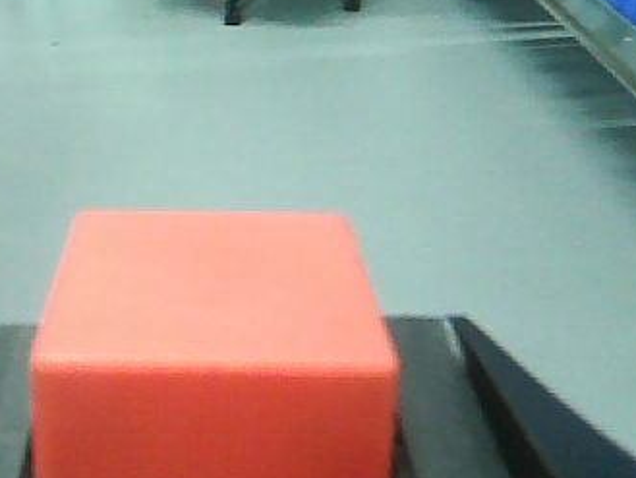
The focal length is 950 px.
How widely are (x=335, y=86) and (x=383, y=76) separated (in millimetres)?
139

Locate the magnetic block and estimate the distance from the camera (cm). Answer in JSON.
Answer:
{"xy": [217, 417], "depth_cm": 8.7}

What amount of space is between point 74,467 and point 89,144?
211.9 cm

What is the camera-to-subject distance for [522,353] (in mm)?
1585

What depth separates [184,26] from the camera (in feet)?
8.959

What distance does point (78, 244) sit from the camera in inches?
3.97

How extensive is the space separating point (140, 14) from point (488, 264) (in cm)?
150.7

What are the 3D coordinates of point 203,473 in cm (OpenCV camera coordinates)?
(-1.0, 2.1, 8.9)

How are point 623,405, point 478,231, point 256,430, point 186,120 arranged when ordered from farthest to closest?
1. point 186,120
2. point 478,231
3. point 623,405
4. point 256,430

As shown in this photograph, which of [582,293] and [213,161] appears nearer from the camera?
[582,293]

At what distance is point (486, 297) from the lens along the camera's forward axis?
1705 mm

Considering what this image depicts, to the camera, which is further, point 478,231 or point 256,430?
point 478,231

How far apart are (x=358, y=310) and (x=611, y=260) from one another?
1.792 metres

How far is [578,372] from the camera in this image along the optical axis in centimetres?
156.3

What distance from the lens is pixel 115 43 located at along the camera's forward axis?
262.7 centimetres

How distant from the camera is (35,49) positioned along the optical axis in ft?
8.506

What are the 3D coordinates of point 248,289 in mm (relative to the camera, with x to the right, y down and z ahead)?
(-7, 5, 94)

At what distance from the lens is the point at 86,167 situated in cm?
204.2
